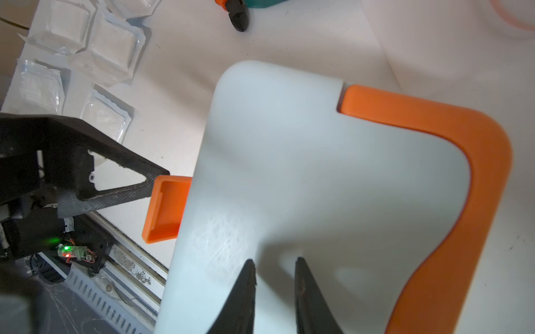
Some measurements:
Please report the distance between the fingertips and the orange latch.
10.6 cm

